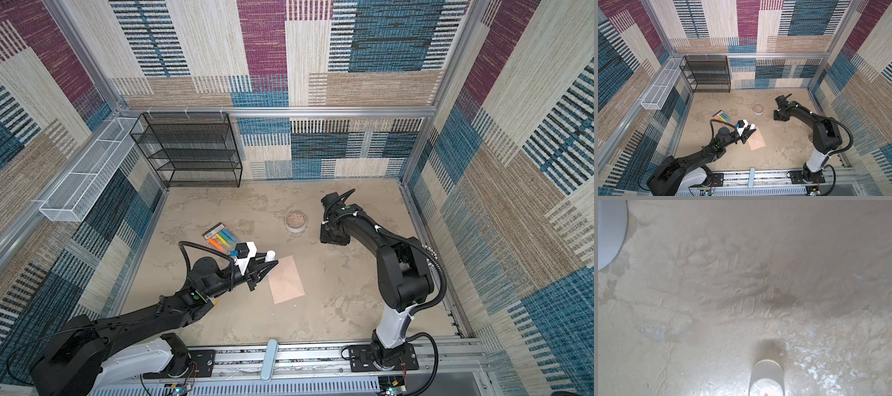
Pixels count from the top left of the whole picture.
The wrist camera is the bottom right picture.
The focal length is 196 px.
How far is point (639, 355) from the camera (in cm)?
16.3
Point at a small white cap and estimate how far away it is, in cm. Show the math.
Position in the image: (766, 389)
Opposite edges: (749, 385), (784, 385)
Apparent size = 784 - 749 = 35 px
Actual size ~ 2.4 cm
Distance from the camera = focal length * actual size / apparent size = 196 * 2.4 / 35 = 13.4 cm
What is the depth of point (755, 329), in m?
0.149
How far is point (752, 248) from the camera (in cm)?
13.9
